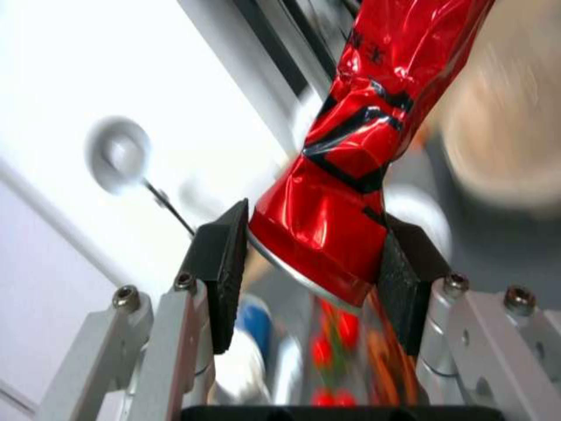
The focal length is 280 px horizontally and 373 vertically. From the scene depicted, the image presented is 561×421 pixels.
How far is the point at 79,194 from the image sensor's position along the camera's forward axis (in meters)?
1.05

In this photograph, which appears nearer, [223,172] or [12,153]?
[223,172]

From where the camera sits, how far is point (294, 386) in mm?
388

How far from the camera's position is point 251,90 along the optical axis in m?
0.81

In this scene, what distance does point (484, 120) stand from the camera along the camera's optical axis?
0.34 metres

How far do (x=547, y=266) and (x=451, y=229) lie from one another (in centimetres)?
10.0

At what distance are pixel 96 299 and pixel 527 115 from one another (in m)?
1.49

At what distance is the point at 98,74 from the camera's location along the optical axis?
32.01 inches

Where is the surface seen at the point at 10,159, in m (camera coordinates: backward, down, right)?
(-1.024, -0.143, -0.986)

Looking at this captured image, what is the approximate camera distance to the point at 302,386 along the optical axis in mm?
371

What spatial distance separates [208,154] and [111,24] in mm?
353

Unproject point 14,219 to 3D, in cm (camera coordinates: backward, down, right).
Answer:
(-111.0, 2.3, -105.4)

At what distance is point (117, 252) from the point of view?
1.16m

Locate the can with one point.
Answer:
(345, 192)

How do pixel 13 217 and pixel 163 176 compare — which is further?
pixel 13 217

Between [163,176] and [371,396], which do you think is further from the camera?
[163,176]

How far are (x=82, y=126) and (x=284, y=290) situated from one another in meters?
0.81

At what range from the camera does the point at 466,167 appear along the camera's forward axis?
27.9 centimetres
